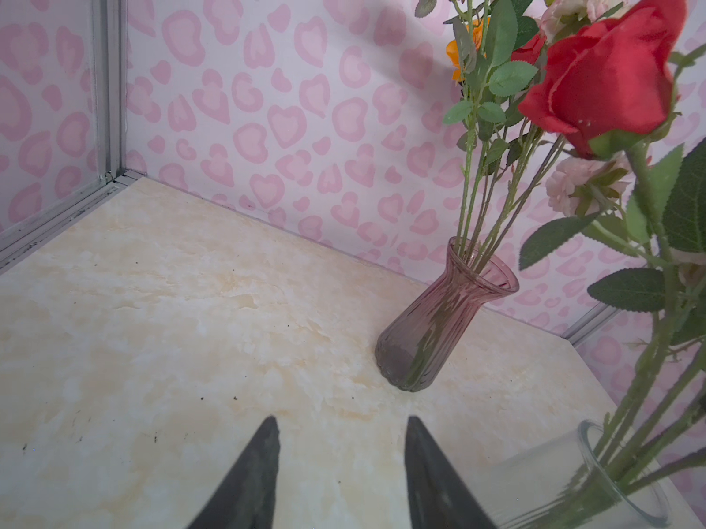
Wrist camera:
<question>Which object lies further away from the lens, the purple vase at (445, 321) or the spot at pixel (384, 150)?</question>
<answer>The spot at pixel (384, 150).</answer>
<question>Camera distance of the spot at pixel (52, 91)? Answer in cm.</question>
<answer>40.9 centimetres.</answer>
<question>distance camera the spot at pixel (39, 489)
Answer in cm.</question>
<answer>22.2 centimetres.</answer>
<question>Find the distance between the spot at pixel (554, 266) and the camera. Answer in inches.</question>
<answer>29.7 inches.</answer>
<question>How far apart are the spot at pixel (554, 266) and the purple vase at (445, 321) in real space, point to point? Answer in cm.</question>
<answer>51.9 centimetres.</answer>
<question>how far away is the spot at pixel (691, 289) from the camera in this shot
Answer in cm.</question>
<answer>17.9 centimetres.</answer>
